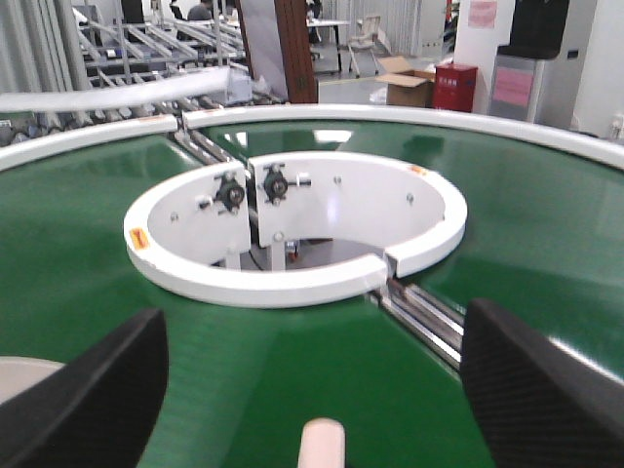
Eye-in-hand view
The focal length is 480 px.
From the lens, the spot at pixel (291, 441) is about 48.9 centimeters away.
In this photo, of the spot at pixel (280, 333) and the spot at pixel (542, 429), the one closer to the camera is the spot at pixel (542, 429).
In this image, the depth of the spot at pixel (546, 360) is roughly 9.1 centimeters.
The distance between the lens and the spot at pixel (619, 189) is 105.0 centimeters.
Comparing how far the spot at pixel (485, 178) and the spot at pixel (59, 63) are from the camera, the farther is the spot at pixel (59, 63).
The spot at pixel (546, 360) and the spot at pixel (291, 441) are 44.9 centimeters apart.
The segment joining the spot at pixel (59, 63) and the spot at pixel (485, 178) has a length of 190.0 centimeters.
